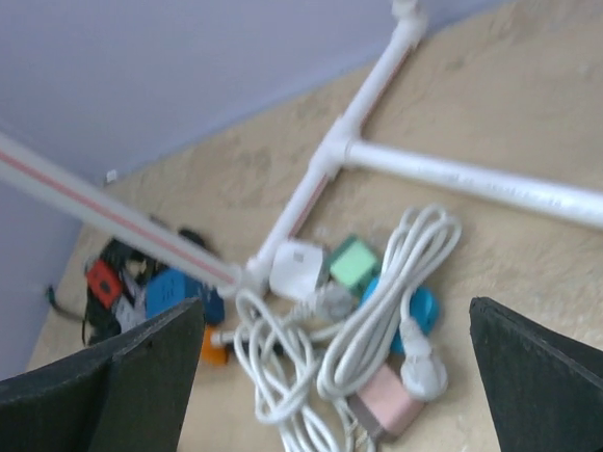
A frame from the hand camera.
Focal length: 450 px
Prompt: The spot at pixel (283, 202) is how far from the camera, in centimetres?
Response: 55.0 centimetres.

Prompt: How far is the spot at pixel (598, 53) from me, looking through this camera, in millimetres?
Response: 390 millimetres.

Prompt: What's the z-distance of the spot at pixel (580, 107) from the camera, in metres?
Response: 0.375 metres.

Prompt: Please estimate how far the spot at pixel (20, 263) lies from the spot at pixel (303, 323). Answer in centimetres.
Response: 58.1 centimetres.

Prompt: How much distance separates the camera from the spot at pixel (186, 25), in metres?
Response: 0.621 metres.

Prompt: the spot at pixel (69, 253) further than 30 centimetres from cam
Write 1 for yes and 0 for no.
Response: 1

